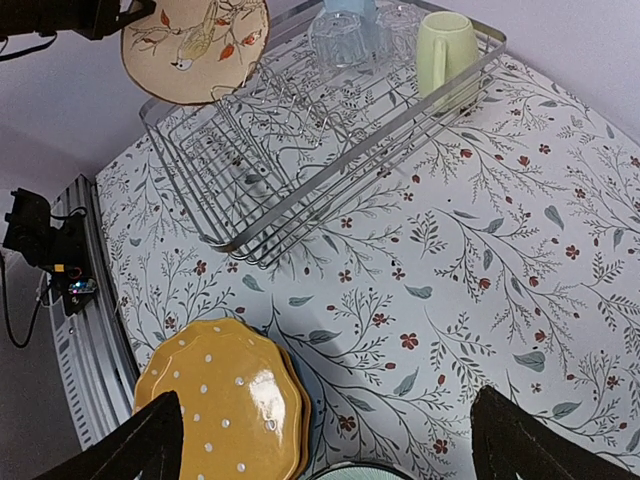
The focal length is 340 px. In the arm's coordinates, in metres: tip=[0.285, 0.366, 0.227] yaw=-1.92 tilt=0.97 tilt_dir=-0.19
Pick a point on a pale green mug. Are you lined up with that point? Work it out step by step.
Pale green mug: pixel (447, 44)
Where the gripper would land if lowered straight down: (382, 409)
Error right in the image ≈ 0.121 m
Error up in the image ≈ 0.330 m
Image right, in the arm's axes = (cos(yaw), sin(yaw)) = (cos(-1.92), sin(-1.92)) = (-0.342, -0.940)
Image up, in the arm's axes = (-sin(yaw), cos(yaw)) = (0.940, -0.342)
Move = error right × image right + error up × image up = 0.121 × (-0.342, -0.940) + 0.330 × (0.940, -0.342) = (0.269, -0.227) m
Target = tip + move = (0.285, 0.366) + (0.269, -0.227) = (0.554, 0.139) m
Length of the move = √(0.269² + (-0.227)²) = 0.352 m
Lined up (within 0.02 m)? 0.352 ≥ 0.02, so no
